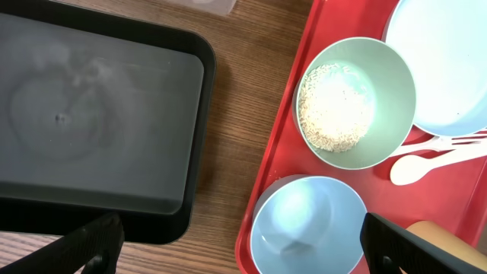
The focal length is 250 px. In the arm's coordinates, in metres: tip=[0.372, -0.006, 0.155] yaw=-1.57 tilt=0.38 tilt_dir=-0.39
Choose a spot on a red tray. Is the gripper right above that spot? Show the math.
Red tray: at (445, 200)
Where the gripper would land: (219, 152)
Gap right in the image ≈ 0.285 m
Gap up in the image ≈ -0.066 m
Image right, in the arm's axes = (cos(yaw), sin(yaw)) = (cos(-1.57), sin(-1.57)) = (0.001, -1.000)
Image up, in the arm's axes = (-sin(yaw), cos(yaw)) = (1.000, 0.001)
Move = gap right × image right + gap up × image up = 0.285 × (0.001, -1.000) + (-0.066) × (1.000, 0.001) = (-0.066, -0.285) m
Target = tip + move = (0.372, -0.006) + (-0.066, -0.285) = (0.306, -0.291) m
Distance to move = √((-0.066)² + (-0.285)²) = 0.293 m
Lined up (within 0.02 m)? 0.293 ≥ 0.02, so no
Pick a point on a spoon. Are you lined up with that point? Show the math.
Spoon: at (413, 166)
Where the gripper would land: (219, 152)
Gap right in the image ≈ 0.225 m
Gap up in the image ≈ -0.018 m
Image right, in the arm's axes = (cos(yaw), sin(yaw)) = (cos(-1.57), sin(-1.57)) = (0.001, -1.000)
Image up, in the arm's axes = (-sin(yaw), cos(yaw)) = (1.000, 0.001)
Move = gap right × image right + gap up × image up = 0.225 × (0.001, -1.000) + (-0.018) × (1.000, 0.001) = (-0.018, -0.225) m
Target = tip + move = (0.372, -0.006) + (-0.018, -0.225) = (0.354, -0.231) m
Distance to move = √((-0.018)² + (-0.225)²) = 0.226 m
Lined up (within 0.02 m)? 0.226 ≥ 0.02, so no
